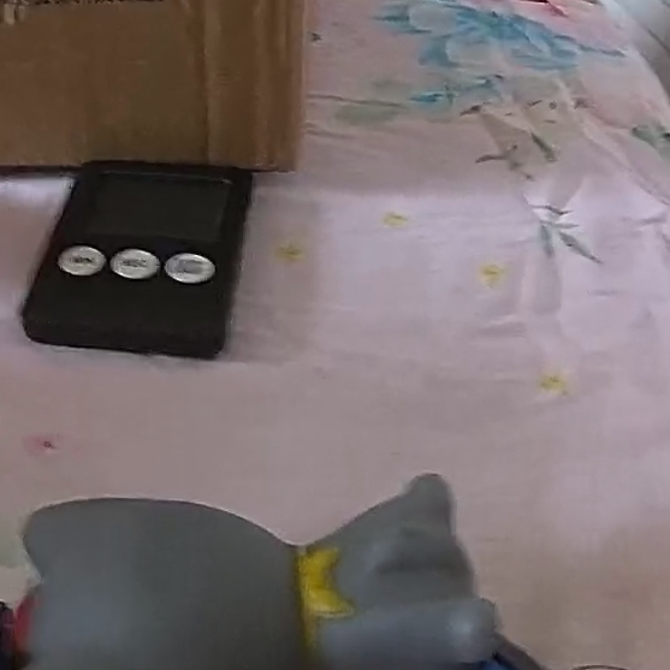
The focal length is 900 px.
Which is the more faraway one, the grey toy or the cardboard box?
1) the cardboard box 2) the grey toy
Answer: 1) the cardboard box
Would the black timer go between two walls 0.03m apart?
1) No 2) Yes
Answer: 1) No
